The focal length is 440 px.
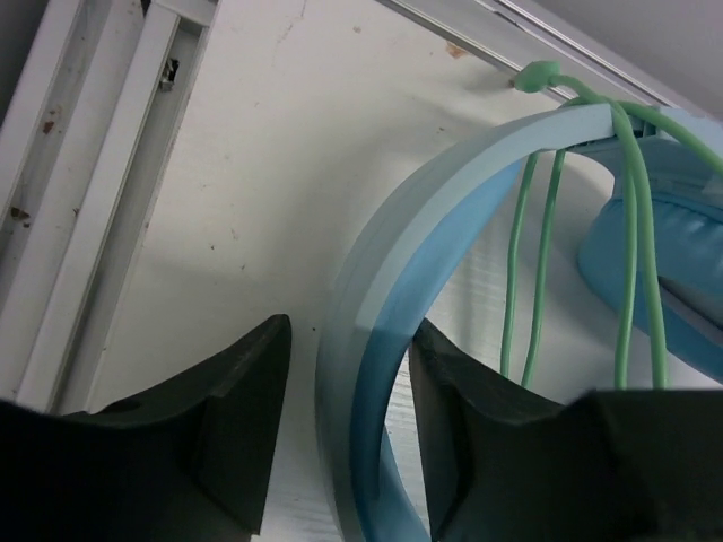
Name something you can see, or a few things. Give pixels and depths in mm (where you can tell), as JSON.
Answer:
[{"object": "light blue headband", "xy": [367, 374], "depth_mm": 112}, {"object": "earcup", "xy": [691, 232], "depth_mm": 137}, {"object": "thin green cable", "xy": [630, 237]}]

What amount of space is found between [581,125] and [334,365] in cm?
9.2

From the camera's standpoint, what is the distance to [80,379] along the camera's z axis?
0.465 feet

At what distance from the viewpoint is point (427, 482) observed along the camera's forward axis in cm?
10.7

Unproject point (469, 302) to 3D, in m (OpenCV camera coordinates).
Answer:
(0.042, 0.010, 0.178)

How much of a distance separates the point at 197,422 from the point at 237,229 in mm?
87

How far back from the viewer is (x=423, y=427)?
0.373 feet

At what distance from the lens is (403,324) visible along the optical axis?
114 millimetres

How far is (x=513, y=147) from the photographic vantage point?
0.111m

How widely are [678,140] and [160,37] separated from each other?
0.544 feet

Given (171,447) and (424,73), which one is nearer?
(171,447)

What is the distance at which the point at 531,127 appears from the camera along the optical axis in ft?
0.366

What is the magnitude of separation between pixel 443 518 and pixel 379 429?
0.031 metres

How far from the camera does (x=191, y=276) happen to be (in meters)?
0.141

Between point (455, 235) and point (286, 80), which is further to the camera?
point (286, 80)

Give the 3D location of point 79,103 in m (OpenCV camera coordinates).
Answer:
(-0.103, -0.063, 0.158)

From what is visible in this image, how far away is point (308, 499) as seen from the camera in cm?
15.2

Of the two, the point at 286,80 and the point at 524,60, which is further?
the point at 524,60
